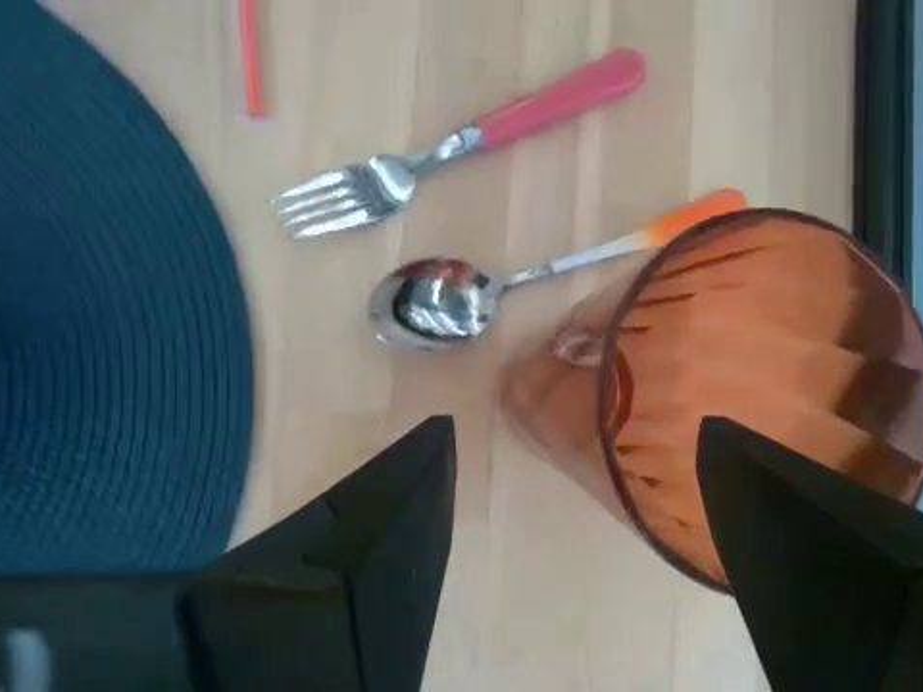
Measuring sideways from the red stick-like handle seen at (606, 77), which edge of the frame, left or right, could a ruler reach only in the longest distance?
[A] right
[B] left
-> [B]
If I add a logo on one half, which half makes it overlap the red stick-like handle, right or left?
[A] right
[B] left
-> [A]
